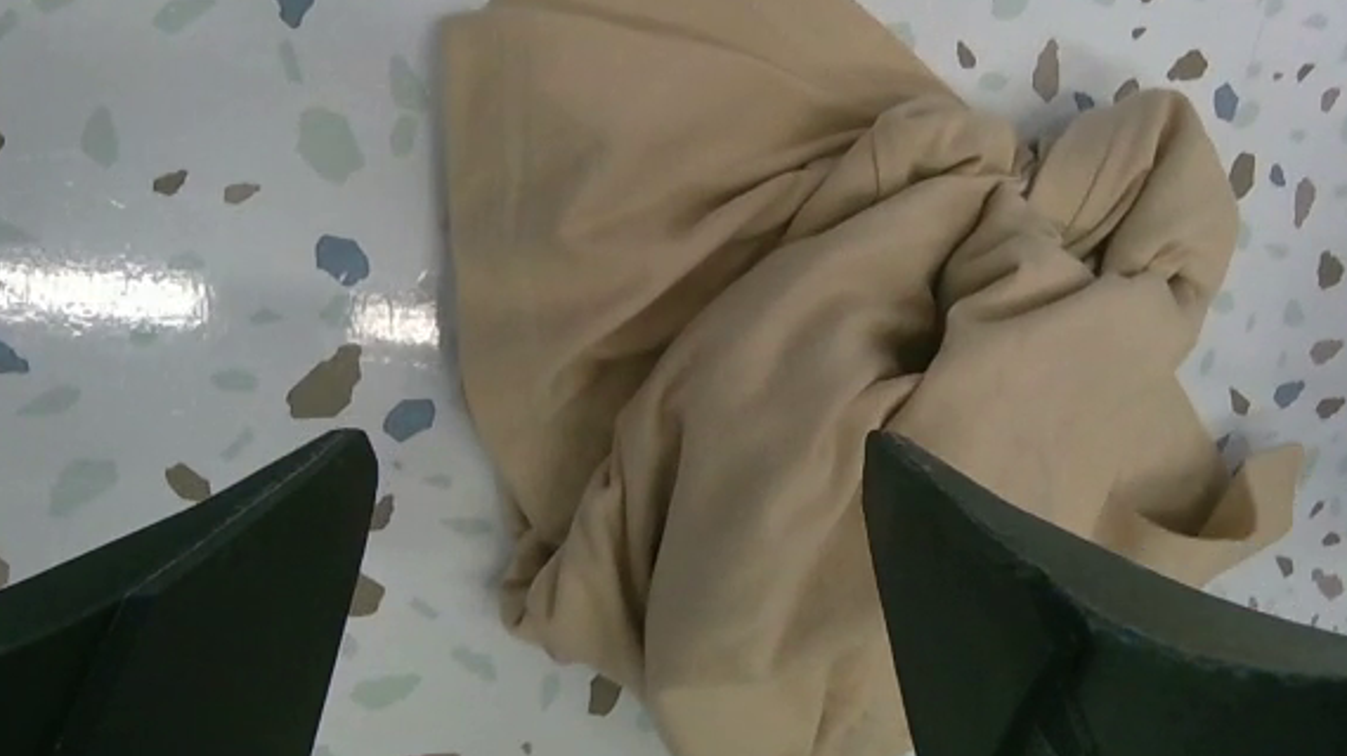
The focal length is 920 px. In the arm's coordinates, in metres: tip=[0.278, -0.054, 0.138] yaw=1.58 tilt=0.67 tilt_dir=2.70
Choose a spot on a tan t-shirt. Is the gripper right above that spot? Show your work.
Tan t-shirt: at (766, 263)
Going straight down, the gripper lands at: (483, 272)
Error right in the picture ≈ 0.072 m
Error up in the picture ≈ 0.005 m
Picture right, in the arm's axes = (cos(yaw), sin(yaw)) = (cos(1.58), sin(1.58)) = (-0.009, 1.000)
Picture up, in the arm's axes = (-sin(yaw), cos(yaw)) = (-1.000, -0.009)
Move = error right * picture right + error up * picture up = 0.072 * (-0.009, 1.000) + 0.005 * (-1.000, -0.009) = (-0.006, 0.072) m
Target = tip + move = (0.278, -0.054) + (-0.006, 0.072) = (0.272, 0.018) m
Length of the move = sqrt((-0.006)^2 + 0.072^2) = 0.072 m
Lined up (within 0.02 m)? 0.072 >= 0.02, so no
